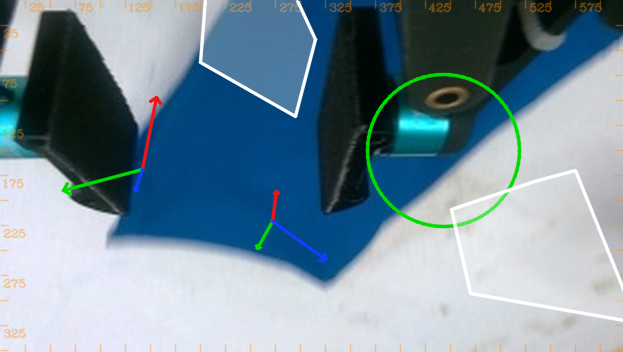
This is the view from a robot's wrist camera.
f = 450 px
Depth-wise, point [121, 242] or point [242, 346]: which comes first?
point [121, 242]
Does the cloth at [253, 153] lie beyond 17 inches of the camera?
no
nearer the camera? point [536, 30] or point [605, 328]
point [536, 30]
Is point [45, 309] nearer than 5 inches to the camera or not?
no
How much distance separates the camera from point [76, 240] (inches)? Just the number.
10.1
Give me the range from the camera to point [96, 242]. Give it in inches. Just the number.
10.3
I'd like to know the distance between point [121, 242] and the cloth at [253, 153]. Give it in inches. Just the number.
4.1
